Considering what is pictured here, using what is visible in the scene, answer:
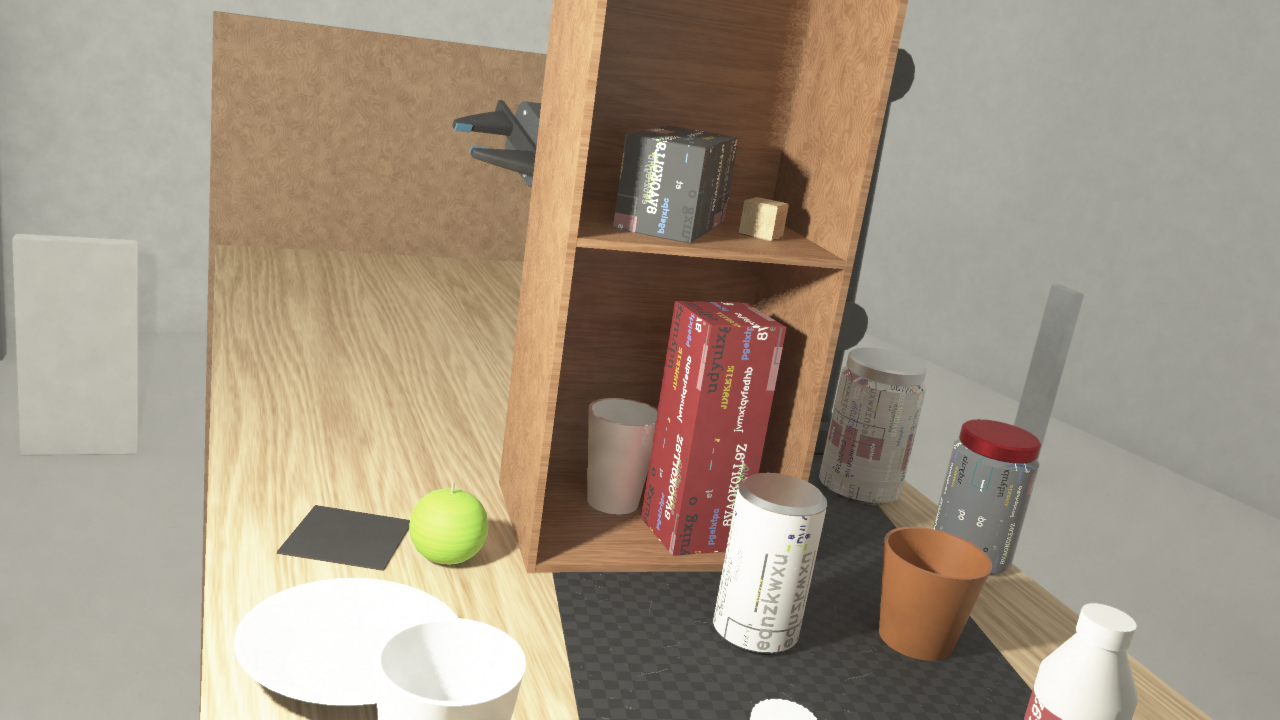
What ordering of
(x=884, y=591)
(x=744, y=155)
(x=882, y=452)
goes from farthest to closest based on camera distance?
(x=882, y=452)
(x=744, y=155)
(x=884, y=591)

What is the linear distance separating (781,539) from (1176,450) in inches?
152.89

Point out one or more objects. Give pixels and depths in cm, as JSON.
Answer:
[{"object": "block", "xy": [763, 218], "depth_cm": 87.5}, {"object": "bottle", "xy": [1088, 671], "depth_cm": 61.6}]

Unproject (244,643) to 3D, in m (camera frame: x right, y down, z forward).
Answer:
(-0.254, 0.182, 0.688)

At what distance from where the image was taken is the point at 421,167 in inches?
69.26

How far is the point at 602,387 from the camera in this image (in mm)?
1007

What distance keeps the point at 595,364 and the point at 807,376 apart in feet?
0.680

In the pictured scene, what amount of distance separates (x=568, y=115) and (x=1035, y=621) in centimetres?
57.1

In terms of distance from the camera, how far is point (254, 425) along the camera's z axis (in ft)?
3.476

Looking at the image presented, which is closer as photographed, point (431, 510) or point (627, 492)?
point (431, 510)

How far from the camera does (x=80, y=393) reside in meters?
2.909

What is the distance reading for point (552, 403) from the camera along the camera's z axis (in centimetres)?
81.9

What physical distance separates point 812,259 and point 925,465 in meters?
3.138

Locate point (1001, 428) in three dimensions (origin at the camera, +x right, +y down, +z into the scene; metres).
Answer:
(0.330, 0.063, 0.979)

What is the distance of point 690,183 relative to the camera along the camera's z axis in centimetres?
80.7

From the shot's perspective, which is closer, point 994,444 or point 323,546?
point 323,546

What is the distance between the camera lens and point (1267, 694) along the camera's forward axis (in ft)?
8.715

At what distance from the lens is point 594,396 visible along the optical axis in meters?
1.008
